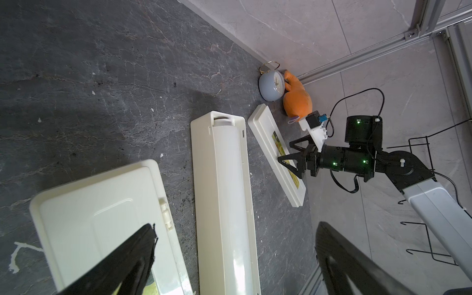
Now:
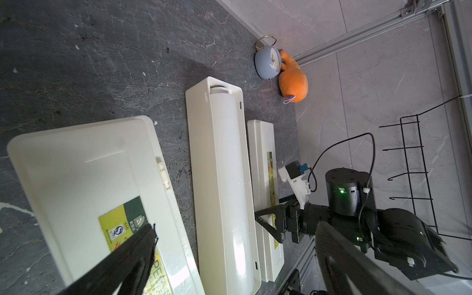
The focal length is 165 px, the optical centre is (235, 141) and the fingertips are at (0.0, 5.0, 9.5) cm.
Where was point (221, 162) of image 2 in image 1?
[223, 194]
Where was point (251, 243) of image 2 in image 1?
[253, 274]
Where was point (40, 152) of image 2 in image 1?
[57, 210]
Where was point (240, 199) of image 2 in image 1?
[242, 229]
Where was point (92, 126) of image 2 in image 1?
[103, 180]
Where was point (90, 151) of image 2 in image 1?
[100, 204]
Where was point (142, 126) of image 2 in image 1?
[148, 173]
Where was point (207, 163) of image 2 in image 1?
[209, 194]
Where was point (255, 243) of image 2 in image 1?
[257, 275]
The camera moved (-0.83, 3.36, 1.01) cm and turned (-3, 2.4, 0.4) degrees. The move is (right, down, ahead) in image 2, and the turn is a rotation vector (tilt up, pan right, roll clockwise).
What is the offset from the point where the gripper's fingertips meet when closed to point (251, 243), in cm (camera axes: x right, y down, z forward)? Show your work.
Same point in image 1: (253, 274)
Lens distortion: small, but non-square pixels can throw off triangulation
Depth ~ 29.6 cm
Right of the camera ~ 2.9 cm
Down from the camera ~ 17.3 cm
Offset = (right, down, depth) - fingertips = (2.9, 17.3, 29.6) - (0.0, 5.0, 9.5) = (2.9, 12.3, 20.1) cm
Would the fingertips close on that exact spot? no
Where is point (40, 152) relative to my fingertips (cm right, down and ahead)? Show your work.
Same point in image 1: (57, 210)
Lens distortion: small, but non-square pixels can throw off triangulation
Depth ~ 10.1 cm
Right of the camera = (x - centre x) * depth / focal length = (40 - 235) * 10.1 / 165 = -11.9 cm
Down from the camera = (y - centre y) * depth / focal length = (152 - 141) * 10.1 / 165 = 0.7 cm
Offset = (right, down, depth) - fingertips = (-11.9, 0.7, 10.1) - (0.0, 5.0, 9.5) = (-11.9, -4.3, 0.6) cm
Would the fingertips close on that exact spot? no
